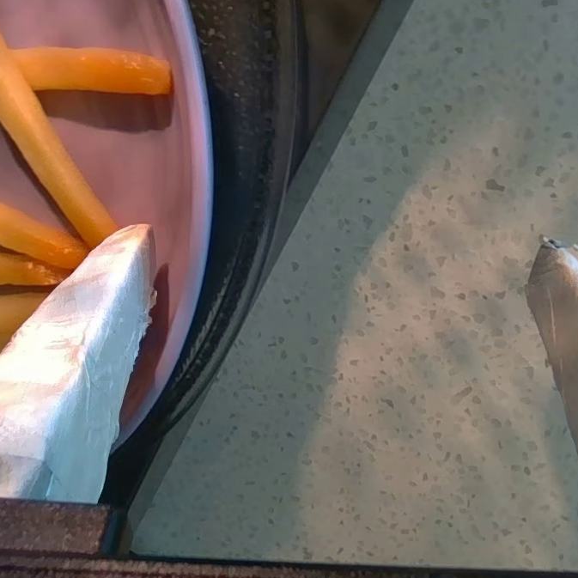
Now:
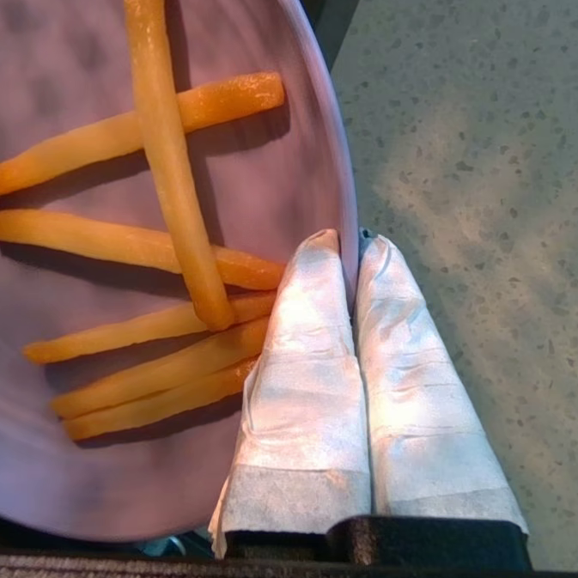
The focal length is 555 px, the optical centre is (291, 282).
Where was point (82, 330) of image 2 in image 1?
hidden
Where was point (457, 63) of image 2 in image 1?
[498, 73]
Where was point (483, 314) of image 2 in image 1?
[499, 349]
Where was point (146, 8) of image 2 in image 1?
out of view
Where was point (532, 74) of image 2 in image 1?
out of view
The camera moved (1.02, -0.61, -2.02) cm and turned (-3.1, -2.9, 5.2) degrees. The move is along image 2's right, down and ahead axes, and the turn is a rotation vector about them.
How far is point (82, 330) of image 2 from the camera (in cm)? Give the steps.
In image 1: hidden, so can't triangulate
Depth: about 18.4 cm
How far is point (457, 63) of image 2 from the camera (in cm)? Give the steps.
In image 1: (498, 73)
Lens distortion: small
Without the rotation = (498, 73) rotated by (3.1, 2.9, -5.2) degrees = (514, 13)
Shift in x = 514 - 457 = 57 px
Pixels from centre = 514 - 291 = 223 px
Depth = (focal length * move right - pixels from centre * move ahead) / shift = (555 * 1.02 - 223 * (-2.02)) / 57 = (566.1 - (-450.46)) / 57 = 1016.56 / 57 = 17.8 cm
